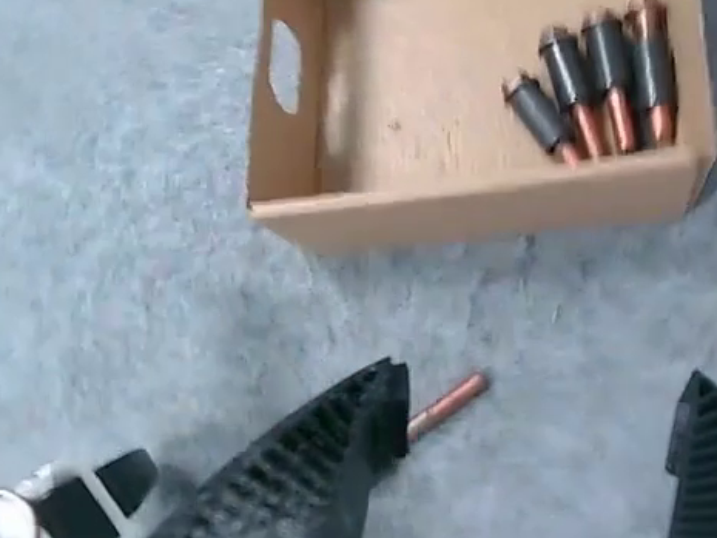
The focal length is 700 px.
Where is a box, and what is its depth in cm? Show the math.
Position in the image: (467, 210)
Opposite edges: (255, 81), (710, 81)
Size in the image = 710 − 255 = 455 px
Physical size ≈ 20.1 cm
Distance = focal length × physical size ÷ size in the image = 700 × 20.1 ÷ 455 = 30.9 cm
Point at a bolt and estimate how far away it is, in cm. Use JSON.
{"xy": [444, 403], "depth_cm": 31.4}
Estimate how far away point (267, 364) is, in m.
0.35
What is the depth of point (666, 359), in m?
0.29
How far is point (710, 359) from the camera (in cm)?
29.0
